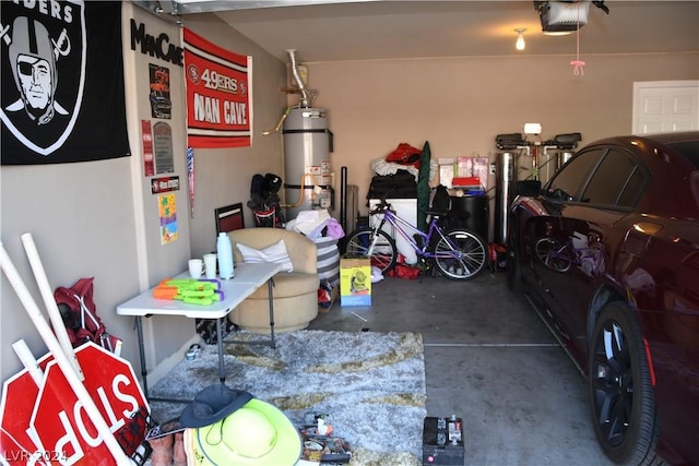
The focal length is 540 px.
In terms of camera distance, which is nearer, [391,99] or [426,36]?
[426,36]

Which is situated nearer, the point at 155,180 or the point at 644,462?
the point at 644,462

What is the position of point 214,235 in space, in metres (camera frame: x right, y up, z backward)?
(-1.09, -0.02, -4.36)

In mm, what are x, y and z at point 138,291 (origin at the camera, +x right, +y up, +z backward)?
(-1198, -334, -3055)

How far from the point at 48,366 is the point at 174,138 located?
169 cm

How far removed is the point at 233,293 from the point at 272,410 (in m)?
0.75

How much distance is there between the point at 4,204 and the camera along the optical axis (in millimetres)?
2113

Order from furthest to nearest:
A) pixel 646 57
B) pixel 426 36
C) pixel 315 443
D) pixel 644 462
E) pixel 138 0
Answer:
1. pixel 646 57
2. pixel 426 36
3. pixel 138 0
4. pixel 315 443
5. pixel 644 462

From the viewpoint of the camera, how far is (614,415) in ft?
7.50

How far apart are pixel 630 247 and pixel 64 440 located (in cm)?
232

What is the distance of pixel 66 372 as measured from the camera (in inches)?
80.9

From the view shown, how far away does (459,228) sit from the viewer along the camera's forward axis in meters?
5.86

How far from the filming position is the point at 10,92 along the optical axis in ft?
6.86

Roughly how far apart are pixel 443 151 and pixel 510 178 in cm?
91

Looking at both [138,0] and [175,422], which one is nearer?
[175,422]

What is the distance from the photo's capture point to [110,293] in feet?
9.21

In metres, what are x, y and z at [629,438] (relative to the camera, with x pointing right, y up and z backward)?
(1.06, -0.78, -2.04)

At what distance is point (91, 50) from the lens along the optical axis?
2.60 meters

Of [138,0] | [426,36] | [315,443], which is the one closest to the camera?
[315,443]

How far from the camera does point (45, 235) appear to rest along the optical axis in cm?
234

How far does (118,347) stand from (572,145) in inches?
216

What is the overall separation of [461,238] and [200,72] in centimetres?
312

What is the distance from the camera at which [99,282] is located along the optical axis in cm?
271
